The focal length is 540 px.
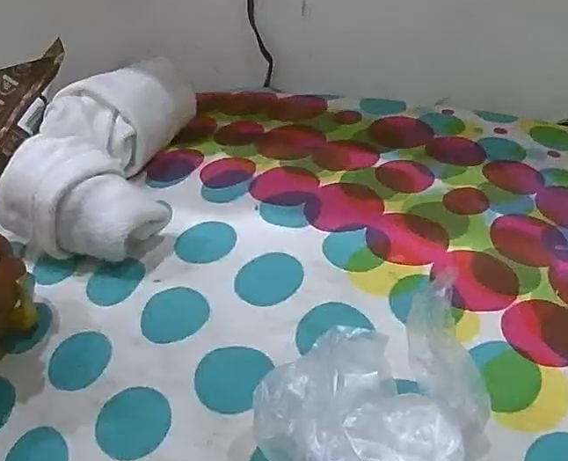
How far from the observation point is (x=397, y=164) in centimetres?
23.5

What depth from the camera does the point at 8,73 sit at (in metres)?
0.273

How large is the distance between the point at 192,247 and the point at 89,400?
0.072 metres

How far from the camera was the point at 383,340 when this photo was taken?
11.2 cm

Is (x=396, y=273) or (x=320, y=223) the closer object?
(x=396, y=273)

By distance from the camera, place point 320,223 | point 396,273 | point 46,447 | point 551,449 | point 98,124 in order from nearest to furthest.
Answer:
point 551,449 → point 46,447 → point 396,273 → point 320,223 → point 98,124

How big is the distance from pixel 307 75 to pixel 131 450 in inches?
9.05

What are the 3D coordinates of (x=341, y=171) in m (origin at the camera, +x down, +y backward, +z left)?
(-0.026, -0.234, -0.024)

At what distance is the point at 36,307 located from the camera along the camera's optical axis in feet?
0.633

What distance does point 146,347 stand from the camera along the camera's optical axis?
6.62 inches

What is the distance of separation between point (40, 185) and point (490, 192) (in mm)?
176

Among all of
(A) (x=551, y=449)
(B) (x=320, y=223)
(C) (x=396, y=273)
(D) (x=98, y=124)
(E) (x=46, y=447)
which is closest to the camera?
(A) (x=551, y=449)

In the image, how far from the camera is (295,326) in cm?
16.6

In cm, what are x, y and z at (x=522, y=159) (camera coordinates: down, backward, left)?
(-3.6, -23.2, -10.7)

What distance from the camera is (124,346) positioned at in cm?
17.0

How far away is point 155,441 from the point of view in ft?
0.459

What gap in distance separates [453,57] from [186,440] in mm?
229

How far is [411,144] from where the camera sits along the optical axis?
0.248 m

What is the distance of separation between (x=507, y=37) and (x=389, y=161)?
9.8 cm

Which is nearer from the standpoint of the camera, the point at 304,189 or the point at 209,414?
the point at 209,414

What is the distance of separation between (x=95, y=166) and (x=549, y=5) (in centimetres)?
21.9

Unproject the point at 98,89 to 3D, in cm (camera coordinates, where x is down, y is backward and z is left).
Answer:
(-6.8, -23.5, 8.6)

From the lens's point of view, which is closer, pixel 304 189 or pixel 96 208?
pixel 96 208
